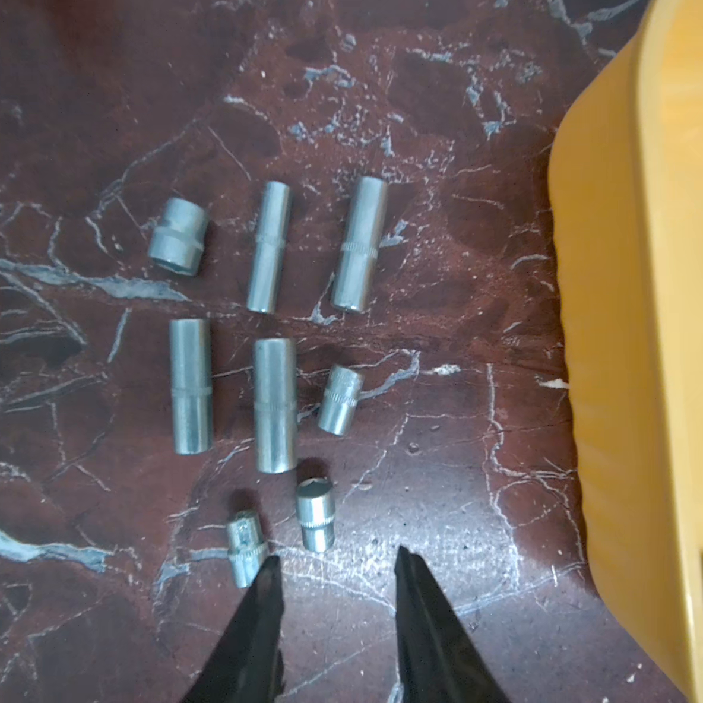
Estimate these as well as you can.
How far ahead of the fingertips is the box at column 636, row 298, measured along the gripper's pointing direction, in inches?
1.8 in.
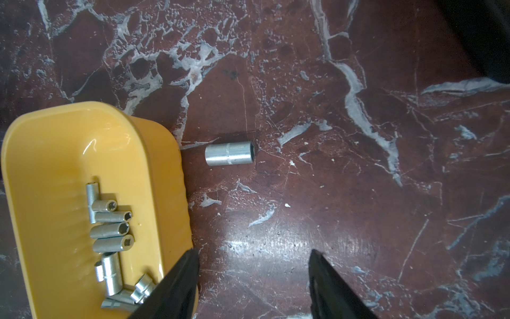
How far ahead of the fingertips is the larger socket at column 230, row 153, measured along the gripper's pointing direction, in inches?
3.5 in.
